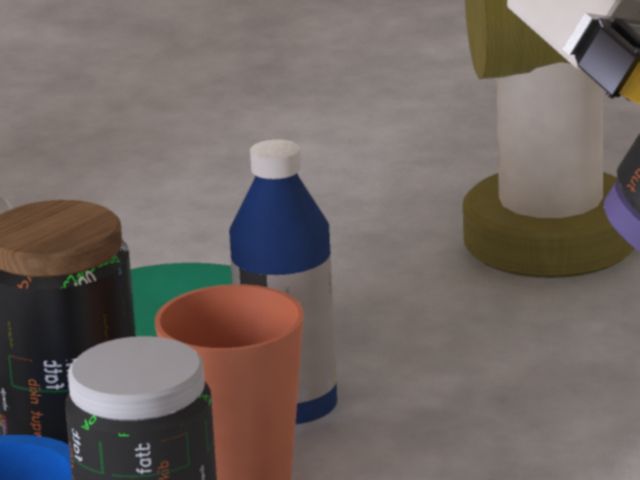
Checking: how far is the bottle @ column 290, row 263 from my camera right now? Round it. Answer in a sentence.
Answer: Seen from the camera, the bottle @ column 290, row 263 lies at a depth of 5 feet.
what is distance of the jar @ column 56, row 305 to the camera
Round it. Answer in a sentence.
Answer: From the lens, the jar @ column 56, row 305 is about 5 feet away.
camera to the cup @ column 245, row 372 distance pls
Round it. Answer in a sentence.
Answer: The estimated depth of the cup @ column 245, row 372 from the camera is 5 feet.
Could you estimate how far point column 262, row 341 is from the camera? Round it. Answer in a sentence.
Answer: From where the picture was taken, point column 262, row 341 is about 5 feet away.
